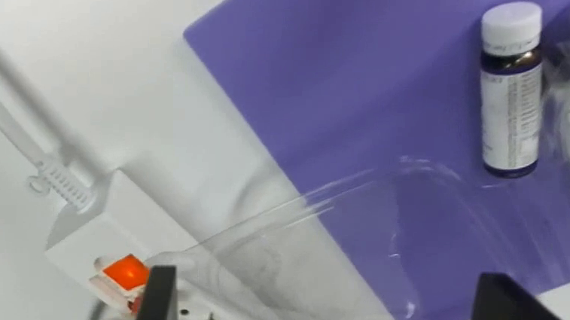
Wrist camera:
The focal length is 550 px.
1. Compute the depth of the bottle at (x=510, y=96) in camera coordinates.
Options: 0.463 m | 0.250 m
0.250 m
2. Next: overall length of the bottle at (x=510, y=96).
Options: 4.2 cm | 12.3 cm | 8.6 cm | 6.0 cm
8.6 cm
